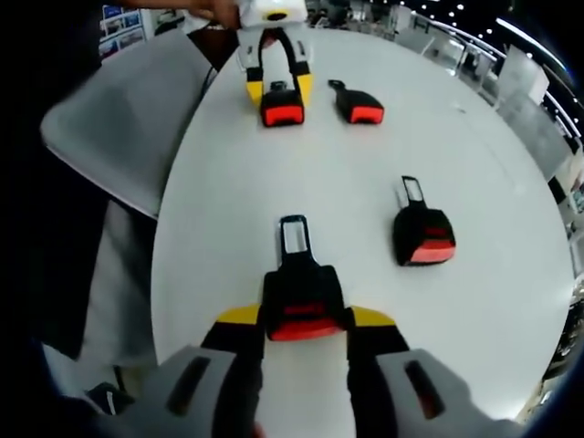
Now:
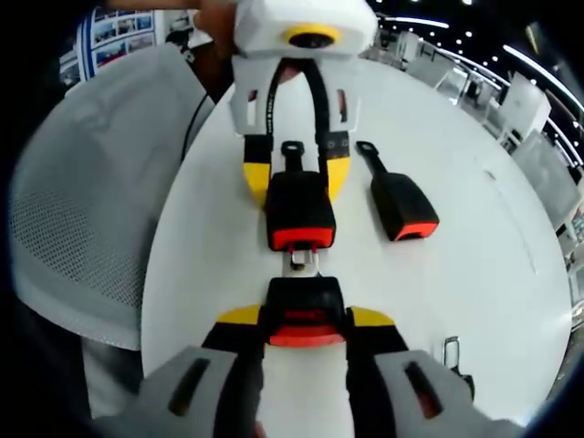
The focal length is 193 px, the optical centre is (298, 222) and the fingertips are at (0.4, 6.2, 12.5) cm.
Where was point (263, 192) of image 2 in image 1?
[259, 99]
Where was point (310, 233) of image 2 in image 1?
[289, 111]
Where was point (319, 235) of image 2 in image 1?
[294, 113]
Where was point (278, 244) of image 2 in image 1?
[269, 122]
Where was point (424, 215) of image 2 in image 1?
[371, 105]
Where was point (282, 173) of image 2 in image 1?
[271, 92]
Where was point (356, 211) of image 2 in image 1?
[325, 115]
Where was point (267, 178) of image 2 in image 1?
[261, 91]
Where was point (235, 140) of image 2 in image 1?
[241, 75]
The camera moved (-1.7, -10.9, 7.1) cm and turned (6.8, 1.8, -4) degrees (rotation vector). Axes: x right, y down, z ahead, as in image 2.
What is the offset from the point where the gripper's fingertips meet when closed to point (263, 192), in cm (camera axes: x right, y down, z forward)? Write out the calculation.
Match in image 1: (259, 99)
Lens distortion: too large to triangulate
Depth ≈ 15.7 cm
Right of the camera ≈ -2.9 cm
Down from the camera ≈ -2.6 cm
Offset = (right, down, depth) - fingertips = (-2.9, -2.6, 15.7) - (0.4, 6.2, 12.5) = (-3.3, -8.8, 3.2) cm
If I closed now, would that point be between the fingertips? no
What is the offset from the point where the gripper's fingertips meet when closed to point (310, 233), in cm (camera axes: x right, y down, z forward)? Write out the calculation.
Match in image 1: (289, 111)
Lens distortion: too large to triangulate
Depth ≈ 13.5 cm
Right of the camera = (x - centre x) * depth / focal length = (310 - 298) * 13.5 / 193 = 0.8 cm
Down from the camera = (y - centre y) * depth / focal length = (233 - 222) * 13.5 / 193 = 0.8 cm
Offset = (right, down, depth) - fingertips = (0.8, 0.8, 13.5) - (0.4, 6.2, 12.5) = (0.4, -5.4, 1.0) cm
If I closed now, would that point be between the fingertips? no
